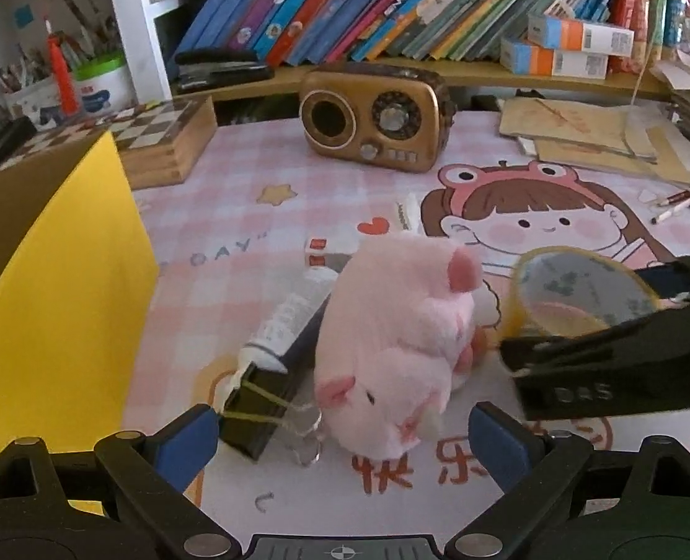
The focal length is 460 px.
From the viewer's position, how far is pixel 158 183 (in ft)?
1.406

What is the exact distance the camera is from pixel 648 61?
52.1 centimetres

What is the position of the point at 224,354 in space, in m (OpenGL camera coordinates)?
(-0.071, -0.044, -0.265)

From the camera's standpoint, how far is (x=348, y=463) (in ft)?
0.685

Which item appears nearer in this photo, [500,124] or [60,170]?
[60,170]

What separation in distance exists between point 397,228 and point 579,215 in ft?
0.510

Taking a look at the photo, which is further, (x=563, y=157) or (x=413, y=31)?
(x=413, y=31)

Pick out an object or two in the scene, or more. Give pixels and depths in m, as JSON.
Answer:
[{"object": "black binder clip", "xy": [257, 410], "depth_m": 0.196}, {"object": "pink plush pig", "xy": [400, 342], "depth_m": 0.191}, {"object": "wooden chessboard box", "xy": [158, 144], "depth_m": 0.407}, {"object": "brown retro radio", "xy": [375, 125], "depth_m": 0.391}, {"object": "white tube", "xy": [291, 317], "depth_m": 0.241}, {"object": "open yellow box", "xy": [34, 267], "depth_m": 0.169}]

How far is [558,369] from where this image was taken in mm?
151

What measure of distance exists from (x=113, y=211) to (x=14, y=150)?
16.77 inches

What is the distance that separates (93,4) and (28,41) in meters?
0.194

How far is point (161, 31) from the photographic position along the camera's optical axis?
1.608 ft

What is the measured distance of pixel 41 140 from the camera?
49.2cm

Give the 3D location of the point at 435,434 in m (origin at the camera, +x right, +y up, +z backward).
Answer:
(0.040, -0.068, -0.193)

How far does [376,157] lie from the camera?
411mm

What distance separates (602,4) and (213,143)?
1.826 ft

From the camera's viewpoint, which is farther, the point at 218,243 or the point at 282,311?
the point at 218,243

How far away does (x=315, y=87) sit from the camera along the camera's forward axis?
39.4 cm
